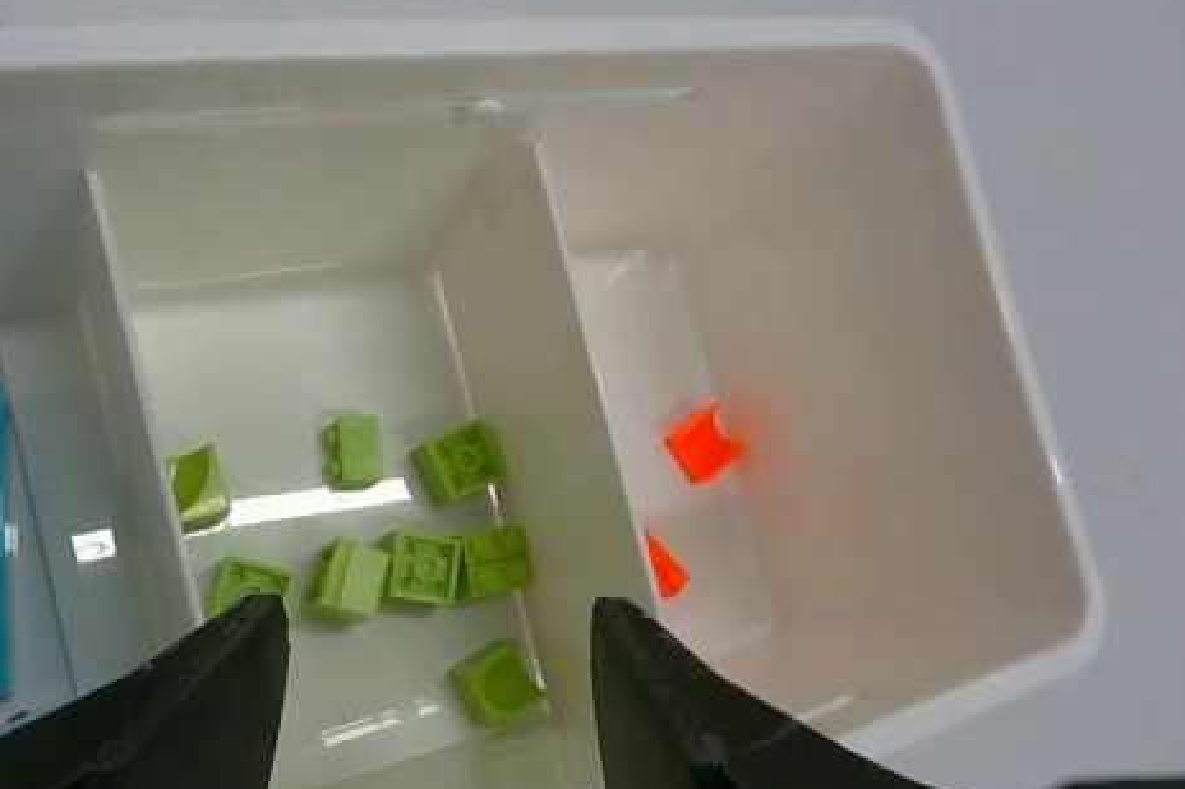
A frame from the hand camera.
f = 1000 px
### To pass between the lime green brick at <494, 680> and the small orange lego at <698, 443> without going around either, which side of the small orange lego at <698, 443> should the fingers skim past, right or left?
left

### Imagine looking back at the camera from the far side of the scene. Would the lime green brick at <494, 680> be on your left or right compared to the small orange lego at <698, 443>?
right

